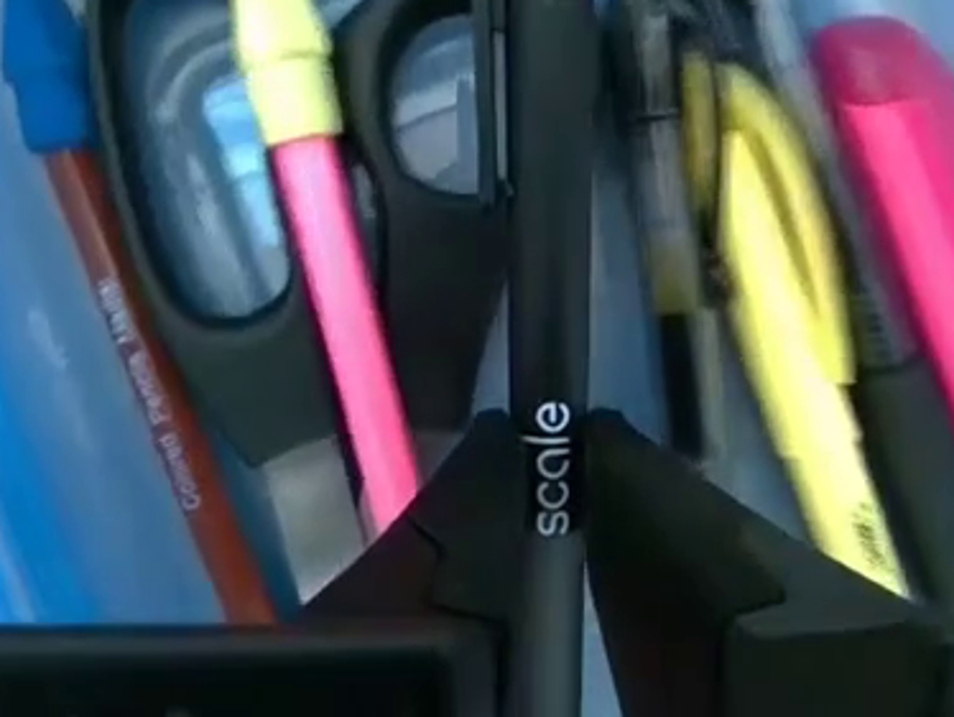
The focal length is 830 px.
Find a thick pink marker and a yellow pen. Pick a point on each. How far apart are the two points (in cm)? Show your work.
Thick pink marker: at (901, 105), depth: about 10.9 cm
Yellow pen: at (776, 243), depth: about 10.9 cm
Offset across the image: about 2.5 cm
Depth offset = 10.9 - 10.9 = 0.0 cm
Total distance = sqrt(offset across the image^2 + depth offset^2) = sqrt(2.5^2 + 0.0^2) = 2.5 cm
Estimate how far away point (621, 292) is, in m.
0.119
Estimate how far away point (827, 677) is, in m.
0.046
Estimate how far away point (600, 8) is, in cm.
11.7
